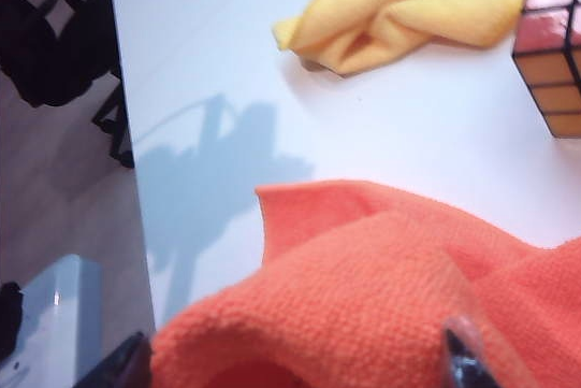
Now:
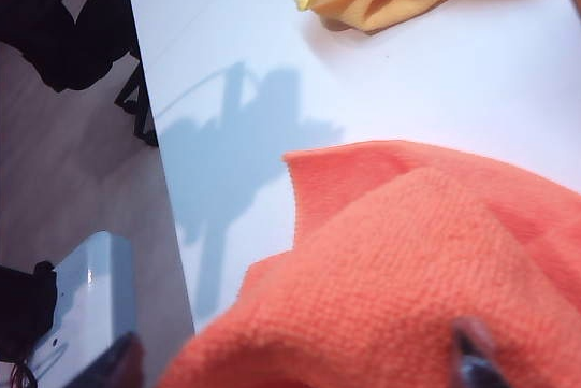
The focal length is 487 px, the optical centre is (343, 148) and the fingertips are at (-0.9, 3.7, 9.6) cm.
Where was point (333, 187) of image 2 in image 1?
[301, 222]
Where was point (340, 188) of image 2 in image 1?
[308, 223]
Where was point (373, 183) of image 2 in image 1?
[338, 220]
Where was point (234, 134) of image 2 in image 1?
[210, 165]
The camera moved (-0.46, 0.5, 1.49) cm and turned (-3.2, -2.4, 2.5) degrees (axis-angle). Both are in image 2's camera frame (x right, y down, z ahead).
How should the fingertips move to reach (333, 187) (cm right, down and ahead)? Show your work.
In image 1: (301, 222)
Lens distortion: small
With the camera's turn undone = (301, 222) rotated by (3.2, 2.4, -2.5) degrees = (324, 196)
Parallax in x = 324 - 333 = -9 px, too small to triangulate
Depth by eye: about 22.7 cm
Right of the camera = (x - centre x) * depth / focal length = (333 - 343) * 22.7 / 487 = -0.5 cm
Down from the camera = (y - centre y) * depth / focal length = (187 - 148) * 22.7 / 487 = 1.8 cm
From the fingertips = (right, down, depth) - fingertips = (-0.5, 1.8, 22.7) - (-0.9, 3.7, 9.6) = (0.4, -1.9, 13.1) cm
Between the fingers? no
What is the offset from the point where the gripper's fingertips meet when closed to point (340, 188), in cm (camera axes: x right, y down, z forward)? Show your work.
In image 1: (308, 223)
Lens distortion: small
With the camera's turn undone = (308, 223) rotated by (3.2, 2.4, -2.5) degrees = (331, 196)
Parallax in x = 331 - 340 = -9 px, too small to triangulate
Depth by eye: about 22.5 cm
Right of the camera = (x - centre x) * depth / focal length = (340 - 343) * 22.5 / 487 = -0.1 cm
Down from the camera = (y - centre y) * depth / focal length = (188 - 148) * 22.5 / 487 = 1.8 cm
From the fingertips = (right, down, depth) - fingertips = (-0.1, 1.8, 22.5) - (-0.9, 3.7, 9.6) = (0.8, -1.9, 12.9) cm
Between the fingers? no
